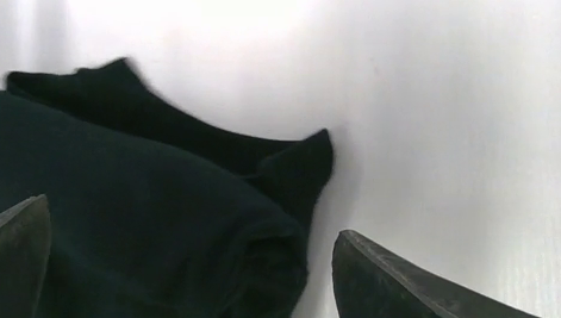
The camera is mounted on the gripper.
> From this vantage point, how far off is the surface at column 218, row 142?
I'd estimate 24.4 cm.
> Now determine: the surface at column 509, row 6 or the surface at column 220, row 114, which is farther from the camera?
Farther: the surface at column 220, row 114
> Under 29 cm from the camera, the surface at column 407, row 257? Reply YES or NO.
YES
